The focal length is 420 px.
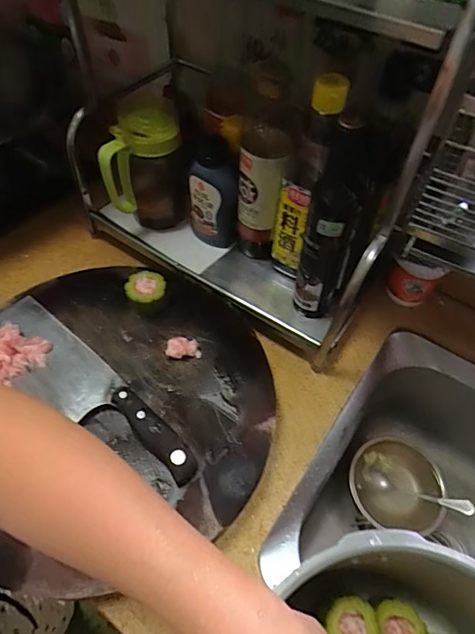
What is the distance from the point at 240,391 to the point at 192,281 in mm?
172

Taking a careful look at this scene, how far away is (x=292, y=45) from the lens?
1.517 ft

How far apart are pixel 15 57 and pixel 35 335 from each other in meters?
0.525

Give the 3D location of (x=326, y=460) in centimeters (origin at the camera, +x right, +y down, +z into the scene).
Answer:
(10.3, 16.6, 48.9)

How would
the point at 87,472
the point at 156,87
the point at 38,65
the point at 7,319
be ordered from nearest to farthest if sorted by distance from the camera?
the point at 87,472, the point at 7,319, the point at 156,87, the point at 38,65

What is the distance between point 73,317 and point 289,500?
325 mm

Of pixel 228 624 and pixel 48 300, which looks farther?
pixel 48 300

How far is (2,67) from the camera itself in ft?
2.435

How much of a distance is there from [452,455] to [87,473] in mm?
651

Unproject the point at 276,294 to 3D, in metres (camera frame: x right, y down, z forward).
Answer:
(0.052, -0.029, 0.560)

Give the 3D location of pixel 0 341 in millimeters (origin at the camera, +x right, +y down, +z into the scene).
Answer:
(-258, 27, 461)

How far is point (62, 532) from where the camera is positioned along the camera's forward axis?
21.6 cm

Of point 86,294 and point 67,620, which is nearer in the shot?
point 86,294

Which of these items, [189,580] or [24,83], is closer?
[189,580]

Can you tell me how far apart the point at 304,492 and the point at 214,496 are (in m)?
0.118

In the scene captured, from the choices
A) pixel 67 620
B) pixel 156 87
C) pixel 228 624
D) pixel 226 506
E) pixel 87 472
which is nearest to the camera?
pixel 228 624

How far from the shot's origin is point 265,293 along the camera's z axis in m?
0.564

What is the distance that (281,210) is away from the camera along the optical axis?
0.498 meters

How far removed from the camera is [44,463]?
0.721 ft

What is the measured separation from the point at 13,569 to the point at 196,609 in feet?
0.759

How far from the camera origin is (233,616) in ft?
0.680

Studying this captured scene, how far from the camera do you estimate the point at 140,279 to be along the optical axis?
1.645ft

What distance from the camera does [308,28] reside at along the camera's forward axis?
1.468ft
